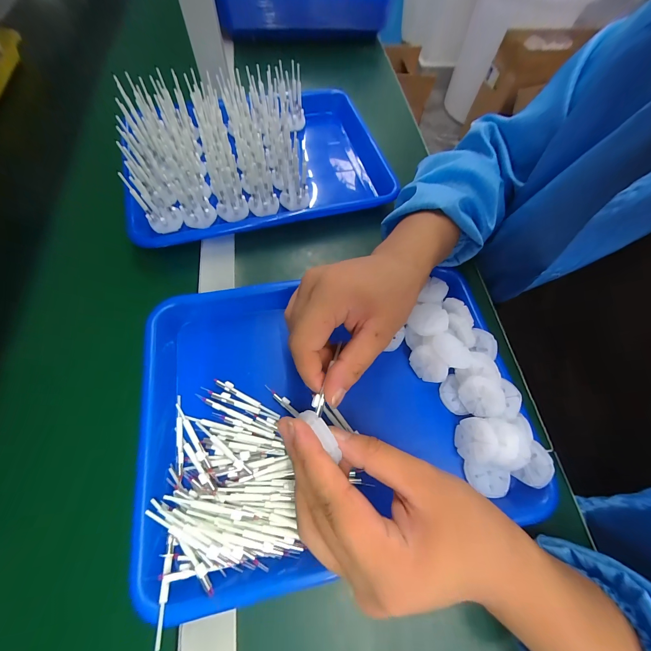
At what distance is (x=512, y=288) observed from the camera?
311 millimetres

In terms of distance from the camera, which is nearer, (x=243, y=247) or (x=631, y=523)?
(x=631, y=523)

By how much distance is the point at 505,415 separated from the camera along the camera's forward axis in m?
0.240

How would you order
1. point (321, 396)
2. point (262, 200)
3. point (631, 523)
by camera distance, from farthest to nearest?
point (262, 200) → point (631, 523) → point (321, 396)

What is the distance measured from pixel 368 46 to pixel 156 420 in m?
0.775

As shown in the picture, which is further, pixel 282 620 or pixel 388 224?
pixel 388 224

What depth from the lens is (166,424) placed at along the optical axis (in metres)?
0.248

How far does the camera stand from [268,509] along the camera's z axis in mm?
217

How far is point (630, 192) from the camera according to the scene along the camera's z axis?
0.185 m

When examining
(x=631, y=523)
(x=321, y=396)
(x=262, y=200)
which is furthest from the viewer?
(x=262, y=200)

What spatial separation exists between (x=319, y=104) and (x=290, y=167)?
153mm

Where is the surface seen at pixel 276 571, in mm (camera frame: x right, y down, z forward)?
(-36, 177, 200)

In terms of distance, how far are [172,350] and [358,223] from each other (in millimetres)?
270

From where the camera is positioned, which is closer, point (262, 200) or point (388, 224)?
point (388, 224)

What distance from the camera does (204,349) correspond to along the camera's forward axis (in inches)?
10.74

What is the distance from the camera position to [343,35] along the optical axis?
532 mm

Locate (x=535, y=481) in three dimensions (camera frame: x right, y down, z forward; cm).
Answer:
(17.3, 12.9, 22.9)

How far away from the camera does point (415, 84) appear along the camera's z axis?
3.345 ft

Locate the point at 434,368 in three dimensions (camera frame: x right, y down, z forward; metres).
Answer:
(0.103, 0.040, 0.260)

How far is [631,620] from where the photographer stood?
0.165m

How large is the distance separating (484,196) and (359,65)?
54.9 cm

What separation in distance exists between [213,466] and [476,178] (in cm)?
36.0

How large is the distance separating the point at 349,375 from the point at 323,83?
730mm
